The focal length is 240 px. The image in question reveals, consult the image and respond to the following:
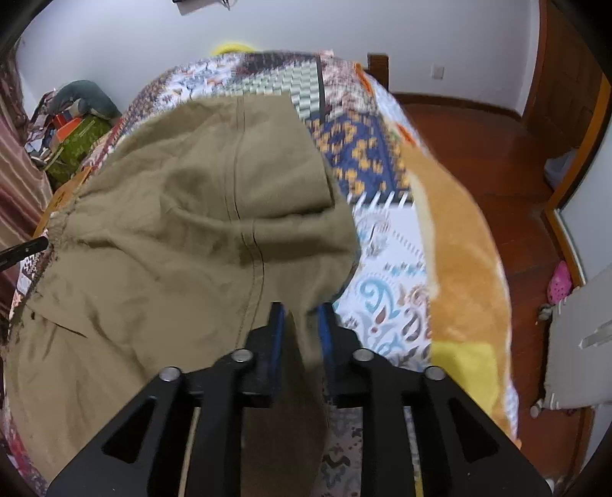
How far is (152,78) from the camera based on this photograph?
3.179 ft

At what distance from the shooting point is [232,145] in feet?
0.63

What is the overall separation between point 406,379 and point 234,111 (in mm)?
290

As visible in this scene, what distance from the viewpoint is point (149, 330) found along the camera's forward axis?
14.4cm

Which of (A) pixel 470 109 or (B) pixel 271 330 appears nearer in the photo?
(B) pixel 271 330

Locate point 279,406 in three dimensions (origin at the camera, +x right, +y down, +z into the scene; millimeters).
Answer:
(-11, 82, 108)

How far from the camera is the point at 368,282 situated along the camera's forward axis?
15.4 centimetres

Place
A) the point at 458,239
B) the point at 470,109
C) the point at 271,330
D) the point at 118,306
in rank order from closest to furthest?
the point at 271,330, the point at 118,306, the point at 458,239, the point at 470,109

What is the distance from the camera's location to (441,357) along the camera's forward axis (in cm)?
12.7

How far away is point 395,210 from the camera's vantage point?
0.577ft

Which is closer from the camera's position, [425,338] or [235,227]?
[425,338]

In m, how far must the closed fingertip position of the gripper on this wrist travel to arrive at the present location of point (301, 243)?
0.05

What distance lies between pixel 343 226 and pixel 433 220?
89 millimetres

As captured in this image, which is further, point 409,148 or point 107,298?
point 409,148

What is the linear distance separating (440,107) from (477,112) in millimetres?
344

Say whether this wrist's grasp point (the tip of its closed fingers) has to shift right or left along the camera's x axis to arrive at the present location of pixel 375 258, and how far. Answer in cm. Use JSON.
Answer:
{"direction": "right", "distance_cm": 5.3}

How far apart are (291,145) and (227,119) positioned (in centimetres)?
10.3

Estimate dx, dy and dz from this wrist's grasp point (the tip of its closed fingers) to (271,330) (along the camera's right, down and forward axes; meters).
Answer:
(-0.012, -0.005, -0.036)

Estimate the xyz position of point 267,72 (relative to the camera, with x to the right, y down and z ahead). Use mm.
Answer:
(-65, -384, 388)

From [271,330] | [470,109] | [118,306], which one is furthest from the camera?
[470,109]

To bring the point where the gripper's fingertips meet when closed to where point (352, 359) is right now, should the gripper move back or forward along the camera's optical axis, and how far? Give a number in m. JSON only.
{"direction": "back", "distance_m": 0.056}

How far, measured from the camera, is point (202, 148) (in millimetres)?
202

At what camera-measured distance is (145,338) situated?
140mm

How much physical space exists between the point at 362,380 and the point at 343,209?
123 mm

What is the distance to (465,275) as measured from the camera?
0.546ft

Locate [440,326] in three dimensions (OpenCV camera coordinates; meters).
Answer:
(0.102, 0.052, 0.142)

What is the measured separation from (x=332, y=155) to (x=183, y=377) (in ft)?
0.72
